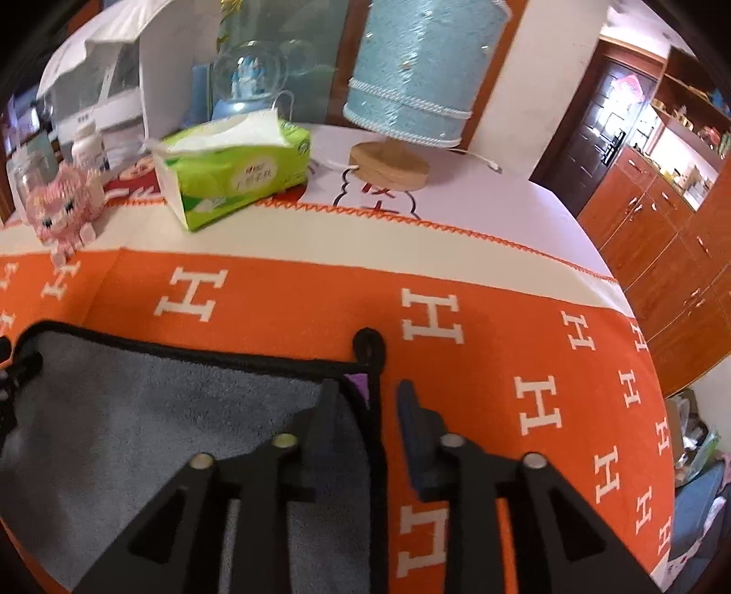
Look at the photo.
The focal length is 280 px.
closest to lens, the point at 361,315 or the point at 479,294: the point at 361,315
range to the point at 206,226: 206 millimeters
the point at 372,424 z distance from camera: 131 millimeters
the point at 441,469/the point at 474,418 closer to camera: the point at 441,469
